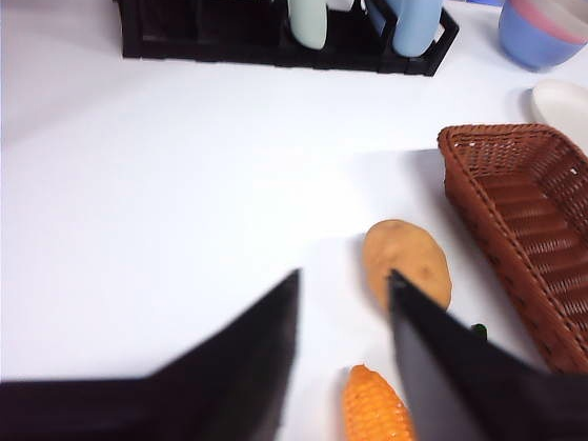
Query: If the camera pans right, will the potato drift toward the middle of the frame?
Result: yes
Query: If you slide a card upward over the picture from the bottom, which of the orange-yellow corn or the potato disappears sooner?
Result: the orange-yellow corn
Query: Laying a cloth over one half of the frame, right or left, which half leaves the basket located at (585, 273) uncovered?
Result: left
